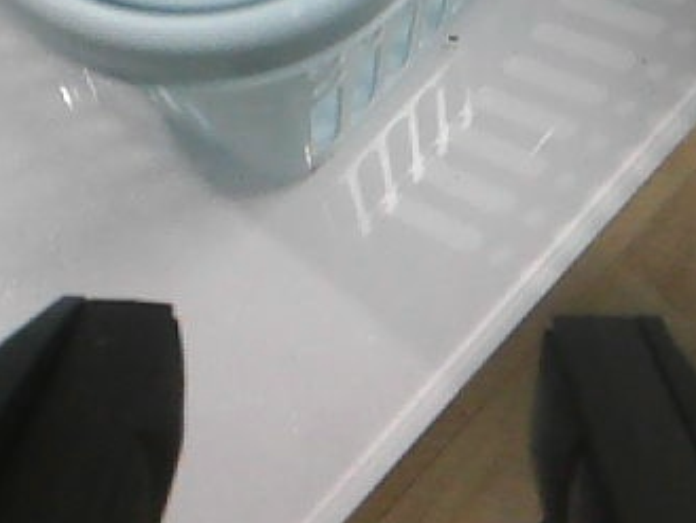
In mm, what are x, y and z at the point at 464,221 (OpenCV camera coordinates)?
(43, -15, 386)

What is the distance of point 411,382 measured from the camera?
37.2cm

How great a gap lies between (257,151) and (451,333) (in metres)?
0.10

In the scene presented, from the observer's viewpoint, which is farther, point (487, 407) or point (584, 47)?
point (487, 407)

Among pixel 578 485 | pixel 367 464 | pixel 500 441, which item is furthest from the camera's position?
pixel 500 441

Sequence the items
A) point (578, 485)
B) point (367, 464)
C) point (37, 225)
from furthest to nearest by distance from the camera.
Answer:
point (37, 225) → point (367, 464) → point (578, 485)

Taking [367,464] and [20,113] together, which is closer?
[367,464]

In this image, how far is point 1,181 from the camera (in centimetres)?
39.9

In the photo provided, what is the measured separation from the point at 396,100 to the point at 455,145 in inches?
1.16

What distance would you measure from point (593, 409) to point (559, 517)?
1.4cm

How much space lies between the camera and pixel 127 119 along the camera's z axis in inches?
15.90

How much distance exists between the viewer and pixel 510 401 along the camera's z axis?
115.3 centimetres

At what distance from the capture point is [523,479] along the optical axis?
113.1cm

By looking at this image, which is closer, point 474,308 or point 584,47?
point 474,308

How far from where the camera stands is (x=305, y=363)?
0.38 meters

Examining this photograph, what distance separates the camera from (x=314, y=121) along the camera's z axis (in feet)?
1.10

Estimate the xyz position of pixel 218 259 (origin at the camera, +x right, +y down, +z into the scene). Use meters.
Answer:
(-0.048, -0.001, 0.387)

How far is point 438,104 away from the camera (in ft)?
1.31

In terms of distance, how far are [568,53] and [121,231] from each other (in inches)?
7.32

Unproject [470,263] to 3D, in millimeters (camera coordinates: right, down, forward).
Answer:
(45, 1, 382)

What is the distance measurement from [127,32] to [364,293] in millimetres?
189

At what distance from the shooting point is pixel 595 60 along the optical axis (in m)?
0.40

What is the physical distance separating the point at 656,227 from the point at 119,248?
3.032 feet
